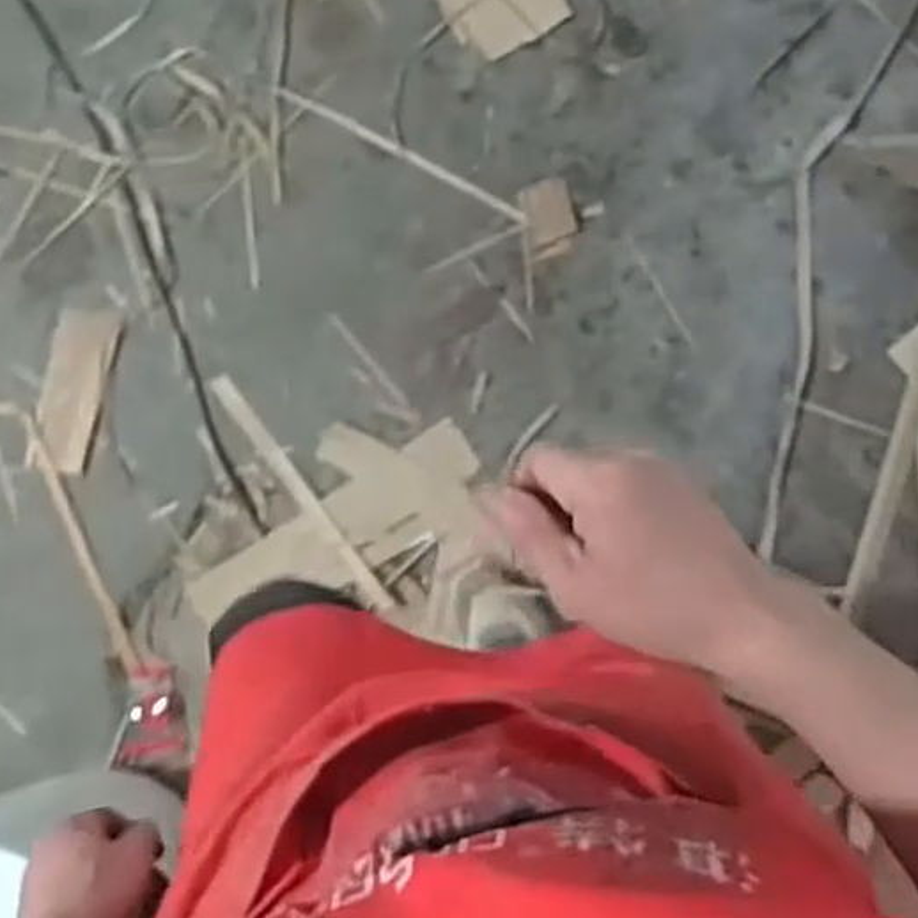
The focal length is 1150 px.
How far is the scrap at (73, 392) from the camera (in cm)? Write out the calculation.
Edge pixels: (105, 308), (62, 474)
Physical span ≈ 22.9 cm
Span in the image = √((105 - 62)² + (474 - 308)²) = 171 px
Distance from the camera = focal length × physical span / span in the image = 1150 × 22.9 / 171 = 154.0 cm
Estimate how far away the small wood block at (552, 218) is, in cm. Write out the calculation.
Edge pixels: (537, 181), (556, 255)
Physical span ≈ 10.3 cm
Span in the image = √((556 - 537)² + (255 - 181)²) = 76 px
Distance from the camera = focal length × physical span / span in the image = 1150 × 10.3 / 76 = 155.9 cm
